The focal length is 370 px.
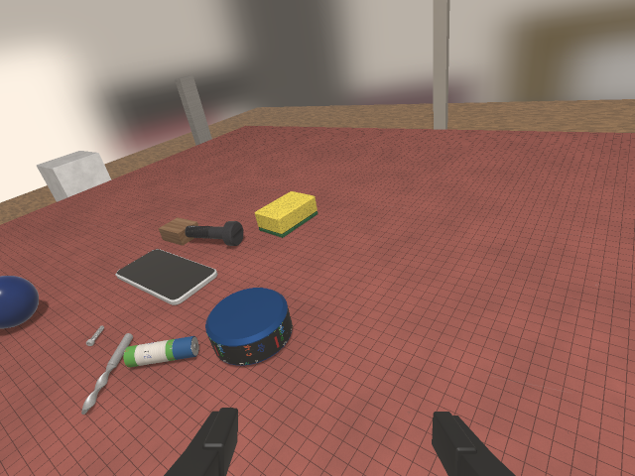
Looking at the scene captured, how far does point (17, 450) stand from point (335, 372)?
0.929 ft

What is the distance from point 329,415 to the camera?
0.302 m

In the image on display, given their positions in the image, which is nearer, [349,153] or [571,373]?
[571,373]

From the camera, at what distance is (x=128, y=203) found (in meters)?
0.815

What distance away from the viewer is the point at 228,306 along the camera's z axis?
388 millimetres

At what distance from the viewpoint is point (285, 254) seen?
52.8 centimetres

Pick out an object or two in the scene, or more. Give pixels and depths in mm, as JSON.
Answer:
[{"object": "phone", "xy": [167, 276], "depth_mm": 512}, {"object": "ball", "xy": [16, 300], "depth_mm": 453}, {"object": "can", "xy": [249, 326], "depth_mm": 356}, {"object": "battery", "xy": [161, 351], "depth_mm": 371}, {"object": "sponge", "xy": [286, 213], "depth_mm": 564}, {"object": "bolt", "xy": [94, 336], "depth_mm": 427}]

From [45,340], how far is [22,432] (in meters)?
0.136

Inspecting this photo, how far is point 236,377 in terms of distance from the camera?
350mm

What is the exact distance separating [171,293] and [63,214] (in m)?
0.527

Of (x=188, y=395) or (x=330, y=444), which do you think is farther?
(x=188, y=395)

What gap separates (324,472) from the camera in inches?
10.38

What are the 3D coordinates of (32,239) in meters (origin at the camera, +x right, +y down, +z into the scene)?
(-0.560, 0.003, 0.725)

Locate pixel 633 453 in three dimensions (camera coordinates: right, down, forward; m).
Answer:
(0.208, 0.142, 0.243)

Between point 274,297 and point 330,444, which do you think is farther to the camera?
point 274,297

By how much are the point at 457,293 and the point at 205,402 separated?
277 mm

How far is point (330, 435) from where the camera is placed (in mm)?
286

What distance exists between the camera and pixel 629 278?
381 mm
